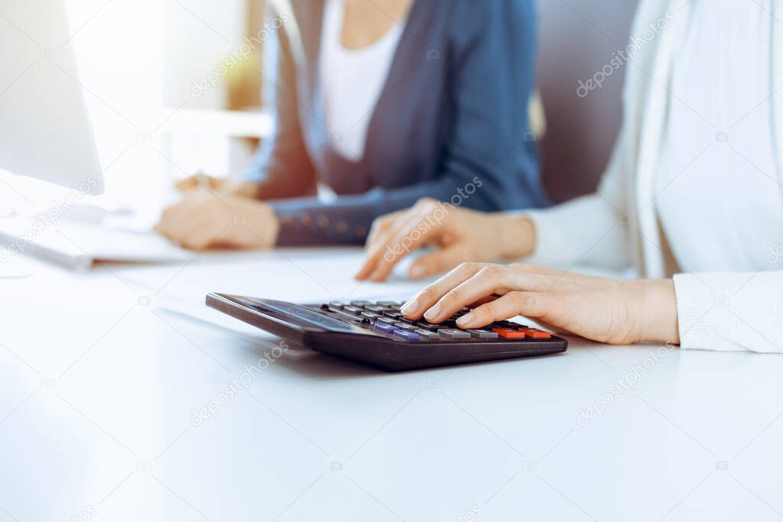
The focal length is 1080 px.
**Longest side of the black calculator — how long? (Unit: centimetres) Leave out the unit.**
20.5

